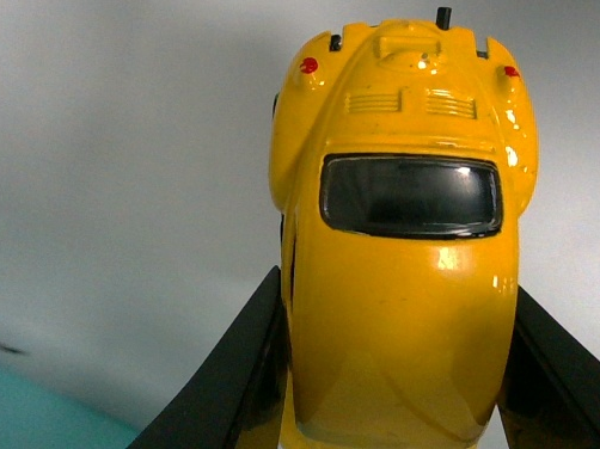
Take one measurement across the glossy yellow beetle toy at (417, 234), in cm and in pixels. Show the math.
True size ≈ 3.7 cm
Edge pixels: (281, 234), (519, 234)
Size in the image = 519 - 281 = 238 px
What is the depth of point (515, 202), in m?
0.074
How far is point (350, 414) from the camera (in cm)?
7.4
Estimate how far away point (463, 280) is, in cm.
6.9
